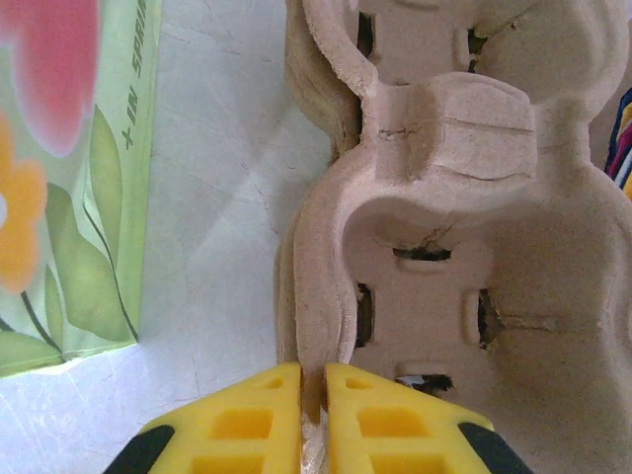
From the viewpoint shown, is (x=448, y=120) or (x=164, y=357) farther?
(x=164, y=357)

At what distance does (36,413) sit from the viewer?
5.55 inches

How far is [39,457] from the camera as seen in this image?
5.45 inches

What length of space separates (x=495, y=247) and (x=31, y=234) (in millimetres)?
133

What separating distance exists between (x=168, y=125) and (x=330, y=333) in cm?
12.6

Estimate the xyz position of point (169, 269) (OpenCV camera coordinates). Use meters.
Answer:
(-0.057, 0.013, 0.158)

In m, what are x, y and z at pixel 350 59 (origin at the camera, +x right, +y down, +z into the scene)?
(0.011, -0.050, 0.109)

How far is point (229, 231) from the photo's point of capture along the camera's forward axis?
0.164 m

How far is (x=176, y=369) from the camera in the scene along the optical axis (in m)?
0.150

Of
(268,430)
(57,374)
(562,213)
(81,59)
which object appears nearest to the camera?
(268,430)

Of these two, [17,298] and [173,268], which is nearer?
[17,298]

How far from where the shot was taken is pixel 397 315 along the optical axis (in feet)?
0.455

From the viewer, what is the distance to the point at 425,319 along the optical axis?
5.49 inches

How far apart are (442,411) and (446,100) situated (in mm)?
79

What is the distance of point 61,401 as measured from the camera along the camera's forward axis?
0.469 ft

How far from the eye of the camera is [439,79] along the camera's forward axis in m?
0.109

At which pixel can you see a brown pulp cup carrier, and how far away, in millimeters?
[445,247], 141 millimeters

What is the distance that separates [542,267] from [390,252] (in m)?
0.049
